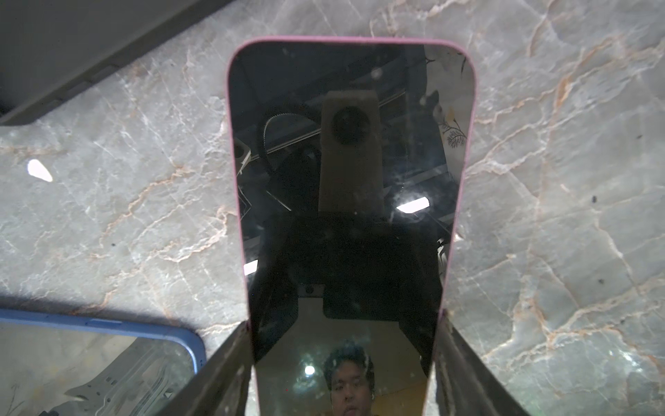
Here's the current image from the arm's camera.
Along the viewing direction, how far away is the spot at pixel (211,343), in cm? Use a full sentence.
The spot at pixel (211,343) is at a depth of 12.2 centimetres.
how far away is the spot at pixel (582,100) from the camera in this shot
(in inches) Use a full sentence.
From the viewpoint of this photo, the spot at pixel (582,100) is 3.3 inches away.
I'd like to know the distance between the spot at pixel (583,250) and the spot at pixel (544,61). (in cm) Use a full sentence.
In the real scene, the spot at pixel (583,250) and the spot at pixel (544,61) are separated by 7.0 centimetres, point to point.
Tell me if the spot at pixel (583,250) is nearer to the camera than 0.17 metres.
yep
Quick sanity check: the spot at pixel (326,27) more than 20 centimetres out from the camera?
nope
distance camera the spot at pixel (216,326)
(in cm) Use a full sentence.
The spot at pixel (216,326) is at a depth of 12.0 centimetres.
